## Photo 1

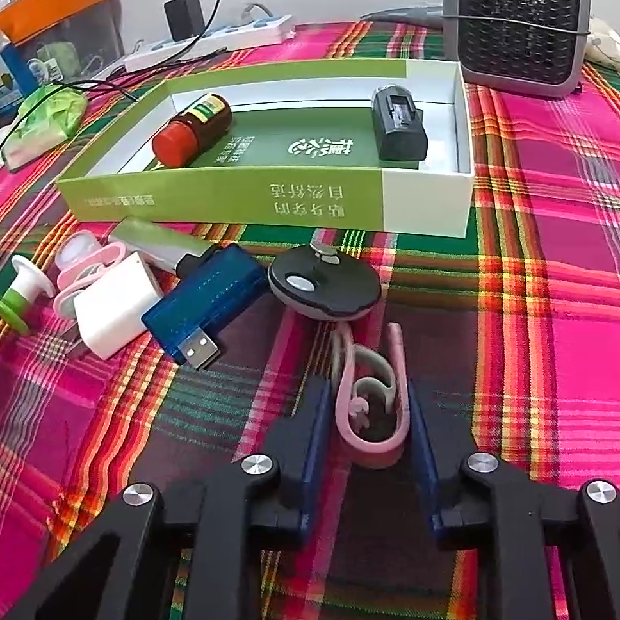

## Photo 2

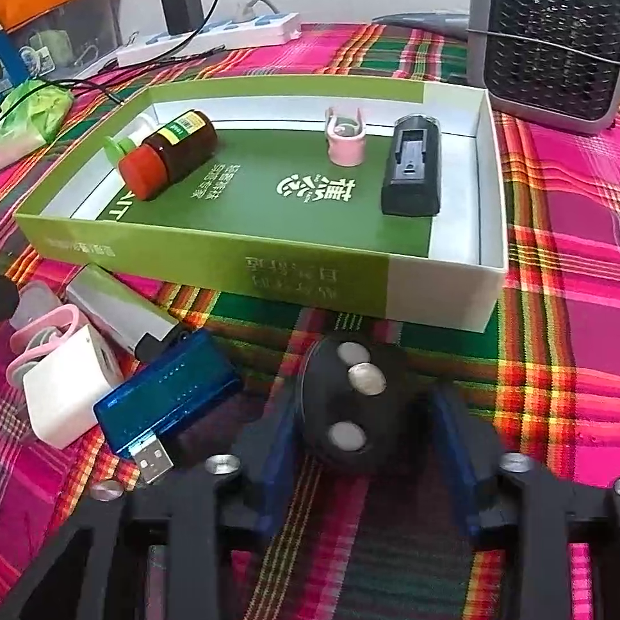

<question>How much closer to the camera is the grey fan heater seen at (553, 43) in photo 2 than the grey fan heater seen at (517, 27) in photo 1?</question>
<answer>3.7 centimetres</answer>
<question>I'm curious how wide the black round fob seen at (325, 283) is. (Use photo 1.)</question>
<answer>roughly 3.8 centimetres</answer>
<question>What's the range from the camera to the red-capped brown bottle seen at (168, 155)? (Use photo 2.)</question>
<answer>roughly 18.3 centimetres</answer>
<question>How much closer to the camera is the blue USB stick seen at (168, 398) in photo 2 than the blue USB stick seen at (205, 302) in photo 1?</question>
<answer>3.0 centimetres</answer>
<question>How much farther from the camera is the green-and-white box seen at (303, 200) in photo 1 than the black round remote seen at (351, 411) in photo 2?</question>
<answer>6.8 centimetres</answer>
